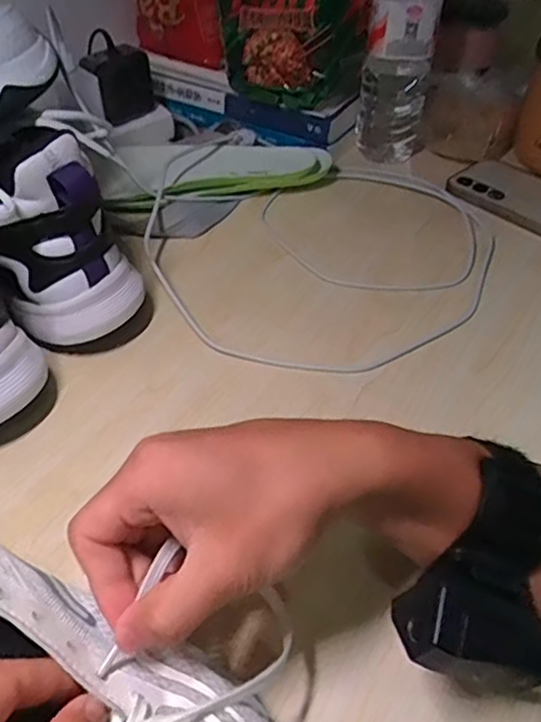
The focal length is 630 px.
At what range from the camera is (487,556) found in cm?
27.0

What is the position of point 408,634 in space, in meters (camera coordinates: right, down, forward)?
(0.054, 0.107, 0.250)

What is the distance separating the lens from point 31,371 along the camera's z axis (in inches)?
15.42

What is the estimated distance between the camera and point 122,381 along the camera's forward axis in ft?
1.415

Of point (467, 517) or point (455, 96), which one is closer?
point (467, 517)

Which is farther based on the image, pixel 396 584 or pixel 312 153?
pixel 312 153

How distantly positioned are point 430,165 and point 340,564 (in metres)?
0.452

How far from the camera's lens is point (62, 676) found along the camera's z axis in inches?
9.33

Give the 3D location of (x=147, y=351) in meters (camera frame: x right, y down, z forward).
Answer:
(-0.087, -0.007, 0.448)

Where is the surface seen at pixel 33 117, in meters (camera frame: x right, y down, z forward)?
(-0.159, -0.164, 0.416)

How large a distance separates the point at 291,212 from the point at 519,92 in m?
0.270

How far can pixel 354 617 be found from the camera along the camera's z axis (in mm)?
333

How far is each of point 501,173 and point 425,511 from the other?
45.4 cm

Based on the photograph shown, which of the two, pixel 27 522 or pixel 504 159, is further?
pixel 504 159

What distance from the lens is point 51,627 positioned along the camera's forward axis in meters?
0.245

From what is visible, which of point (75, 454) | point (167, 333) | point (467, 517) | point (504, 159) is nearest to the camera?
point (467, 517)

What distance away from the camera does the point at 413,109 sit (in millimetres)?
642

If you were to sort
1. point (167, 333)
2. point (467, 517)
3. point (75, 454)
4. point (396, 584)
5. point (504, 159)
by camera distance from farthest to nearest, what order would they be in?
point (504, 159) → point (167, 333) → point (75, 454) → point (396, 584) → point (467, 517)

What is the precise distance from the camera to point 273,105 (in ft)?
2.105

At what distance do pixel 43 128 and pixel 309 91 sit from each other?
0.296m

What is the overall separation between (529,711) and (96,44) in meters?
0.646

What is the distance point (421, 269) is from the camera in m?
0.525

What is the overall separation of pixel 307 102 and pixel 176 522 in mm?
498
